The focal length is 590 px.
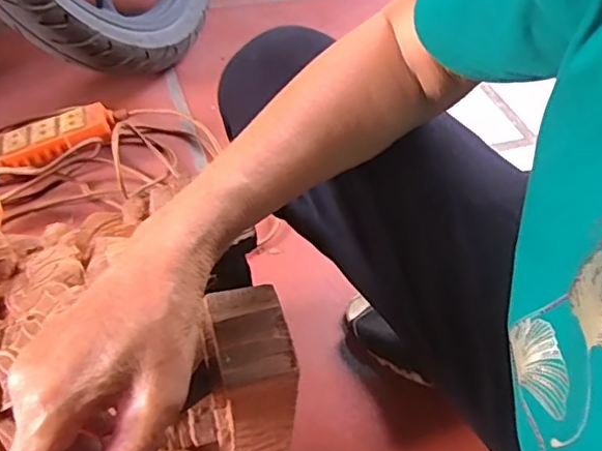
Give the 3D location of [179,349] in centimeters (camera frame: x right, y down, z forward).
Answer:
(-5.5, 5.6, 26.7)

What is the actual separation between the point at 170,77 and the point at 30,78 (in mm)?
216

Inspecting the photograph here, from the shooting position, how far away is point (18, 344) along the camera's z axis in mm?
368

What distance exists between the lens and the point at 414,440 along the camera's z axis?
1.983 feet

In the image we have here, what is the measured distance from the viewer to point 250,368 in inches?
13.01

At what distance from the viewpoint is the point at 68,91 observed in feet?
3.061

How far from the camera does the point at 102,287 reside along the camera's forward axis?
0.276m

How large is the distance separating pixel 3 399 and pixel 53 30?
557mm

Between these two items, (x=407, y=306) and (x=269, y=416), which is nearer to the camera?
(x=269, y=416)

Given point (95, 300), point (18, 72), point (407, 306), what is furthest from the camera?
point (18, 72)

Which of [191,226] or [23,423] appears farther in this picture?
[191,226]

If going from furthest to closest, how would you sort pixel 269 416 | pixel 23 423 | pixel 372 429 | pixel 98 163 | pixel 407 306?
1. pixel 98 163
2. pixel 372 429
3. pixel 407 306
4. pixel 269 416
5. pixel 23 423

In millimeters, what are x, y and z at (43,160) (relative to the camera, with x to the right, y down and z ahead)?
(-338, -85, 779)

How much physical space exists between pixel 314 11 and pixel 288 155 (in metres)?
0.980

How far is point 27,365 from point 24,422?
0.077 feet

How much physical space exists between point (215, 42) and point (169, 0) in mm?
120

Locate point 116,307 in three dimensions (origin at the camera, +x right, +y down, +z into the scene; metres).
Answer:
(-0.082, 0.037, 0.265)

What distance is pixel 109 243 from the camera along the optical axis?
0.389 metres

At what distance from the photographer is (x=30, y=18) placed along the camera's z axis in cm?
74.1

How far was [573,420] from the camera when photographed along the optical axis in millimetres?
304

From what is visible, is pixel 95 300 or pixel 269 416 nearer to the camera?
pixel 95 300

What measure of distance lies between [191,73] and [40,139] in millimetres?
319

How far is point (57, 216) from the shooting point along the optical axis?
77.8 centimetres
